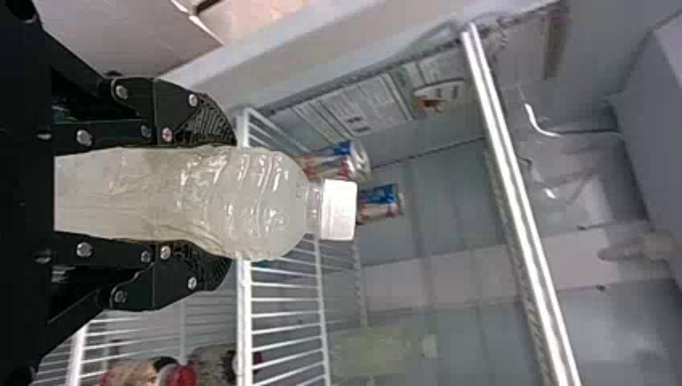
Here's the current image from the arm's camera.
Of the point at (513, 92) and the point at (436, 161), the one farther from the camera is the point at (436, 161).
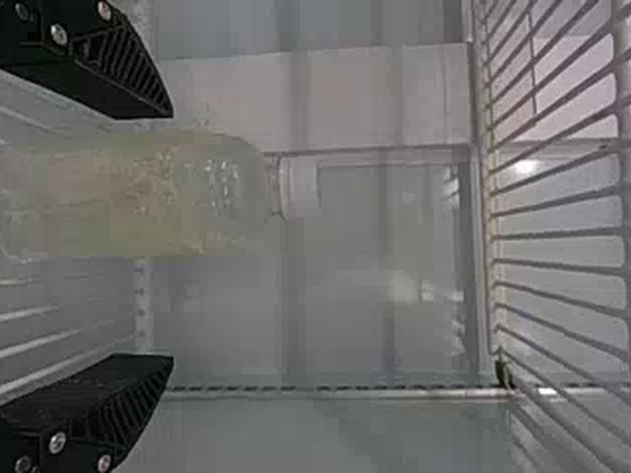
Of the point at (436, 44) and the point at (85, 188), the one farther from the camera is the point at (436, 44).
